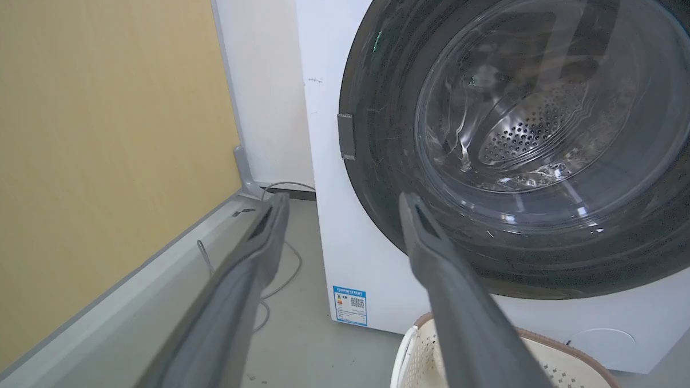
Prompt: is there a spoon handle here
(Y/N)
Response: N.

Prompt: Find the yellow wall panel and give the pixel. Don't guess: give "can't see it" if it isn't shown.
Response: (101,128)

Prompt: Looking at this photo, what's the depth of pixel (583,157) in cm?
Response: 37 cm.

Prompt: the depth at the door located at (387,128) in cm? Don't guess: give "can't see it" if it isn't shown.
Response: 36 cm.

Prompt: I'd like the distance from the camera to pixel (177,86). In cm, please.
Response: 77 cm.

